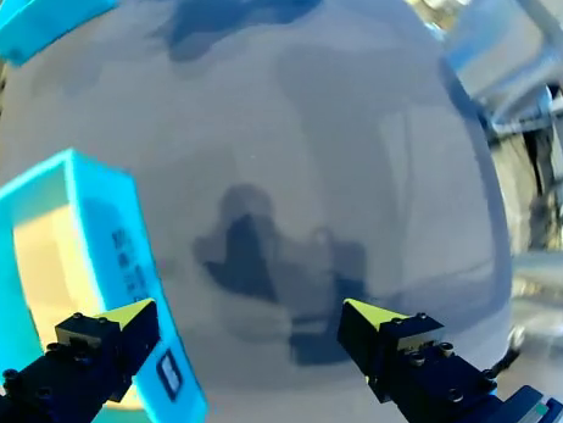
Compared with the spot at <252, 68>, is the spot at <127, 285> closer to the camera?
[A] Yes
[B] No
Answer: A
